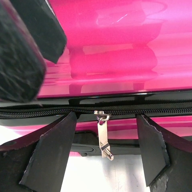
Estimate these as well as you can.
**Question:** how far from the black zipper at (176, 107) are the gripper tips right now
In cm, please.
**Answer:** 6.3

